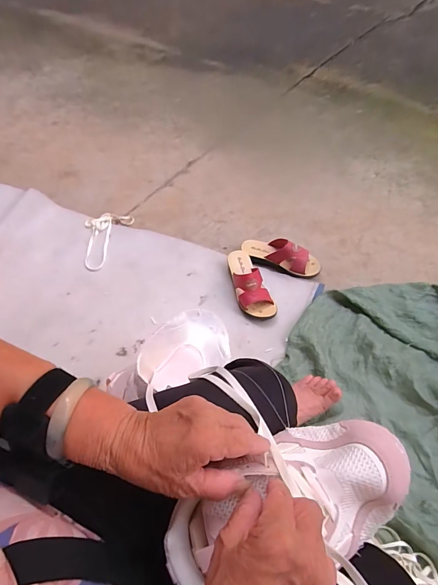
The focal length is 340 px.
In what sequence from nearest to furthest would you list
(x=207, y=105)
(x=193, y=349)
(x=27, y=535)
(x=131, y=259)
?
(x=27, y=535) < (x=193, y=349) < (x=131, y=259) < (x=207, y=105)

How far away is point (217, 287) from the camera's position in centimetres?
97.4

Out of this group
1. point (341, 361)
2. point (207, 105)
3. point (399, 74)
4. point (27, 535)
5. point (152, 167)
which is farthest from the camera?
point (399, 74)

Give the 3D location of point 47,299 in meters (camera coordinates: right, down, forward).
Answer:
(-0.494, 0.024, 0.985)

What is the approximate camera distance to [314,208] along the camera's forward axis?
1.148m

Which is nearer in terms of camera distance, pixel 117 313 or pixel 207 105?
pixel 117 313

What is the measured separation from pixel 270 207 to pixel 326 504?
1001mm

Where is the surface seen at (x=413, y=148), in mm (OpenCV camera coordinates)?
(712, -518, 1339)

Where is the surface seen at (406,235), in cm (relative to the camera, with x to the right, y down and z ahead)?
(56.7, -16.6, 107.5)

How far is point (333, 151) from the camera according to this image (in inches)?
52.89

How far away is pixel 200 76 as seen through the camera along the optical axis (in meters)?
1.796

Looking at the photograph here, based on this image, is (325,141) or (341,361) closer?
(341,361)

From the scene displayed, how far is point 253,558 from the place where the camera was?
0.637ft

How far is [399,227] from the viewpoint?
3.602 feet

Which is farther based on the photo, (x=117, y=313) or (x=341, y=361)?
(x=117, y=313)

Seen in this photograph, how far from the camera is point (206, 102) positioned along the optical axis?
5.241ft

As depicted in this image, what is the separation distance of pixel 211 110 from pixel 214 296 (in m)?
0.971

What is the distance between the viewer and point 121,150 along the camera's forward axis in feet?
4.627

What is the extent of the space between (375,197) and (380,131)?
1.296 feet

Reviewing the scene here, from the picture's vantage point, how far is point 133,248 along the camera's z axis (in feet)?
3.433

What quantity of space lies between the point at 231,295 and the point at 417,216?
0.664 m

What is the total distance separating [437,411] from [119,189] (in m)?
1.154

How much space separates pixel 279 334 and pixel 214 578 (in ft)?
2.266
